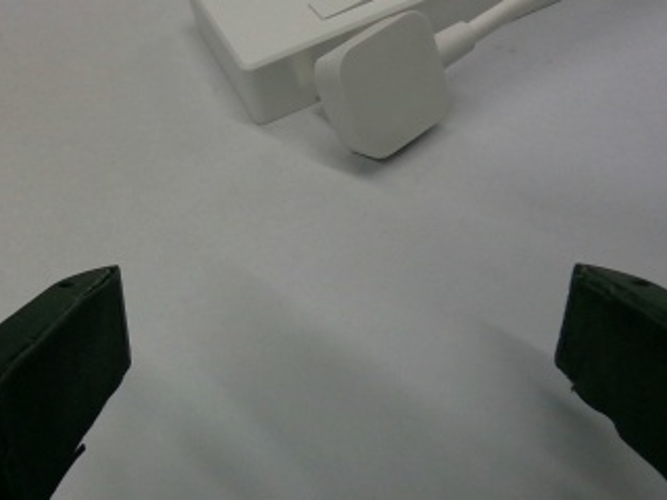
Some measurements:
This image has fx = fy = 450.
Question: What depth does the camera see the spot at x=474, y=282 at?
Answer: 12.7 centimetres

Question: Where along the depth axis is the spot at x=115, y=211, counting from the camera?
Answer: 15.5 centimetres

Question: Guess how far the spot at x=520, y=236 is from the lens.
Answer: 13.3 centimetres

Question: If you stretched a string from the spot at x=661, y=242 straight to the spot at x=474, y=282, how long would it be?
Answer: 5.1 centimetres

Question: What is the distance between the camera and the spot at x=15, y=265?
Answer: 14.5 centimetres

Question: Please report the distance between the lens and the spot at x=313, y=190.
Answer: 15.1 centimetres

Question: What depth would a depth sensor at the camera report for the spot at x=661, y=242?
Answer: 12.8 centimetres

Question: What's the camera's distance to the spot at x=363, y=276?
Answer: 13.1 centimetres

